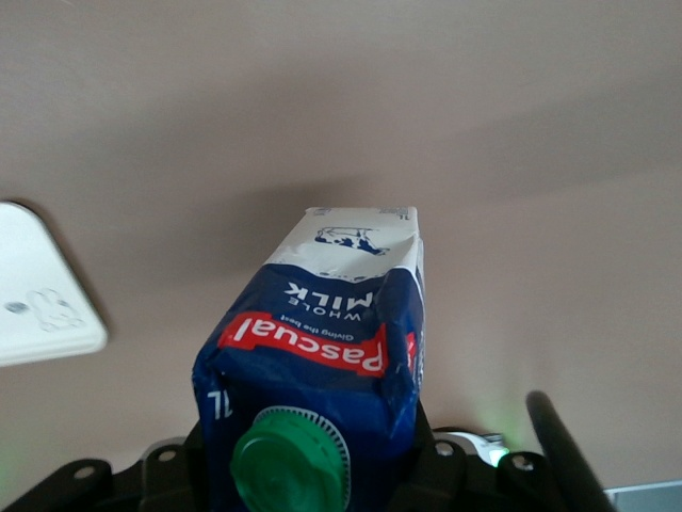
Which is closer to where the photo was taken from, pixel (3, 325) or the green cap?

the green cap

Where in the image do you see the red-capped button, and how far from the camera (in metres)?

no red-capped button visible

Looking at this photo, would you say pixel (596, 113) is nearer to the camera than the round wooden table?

not in the image

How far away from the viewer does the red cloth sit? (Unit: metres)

not in the image

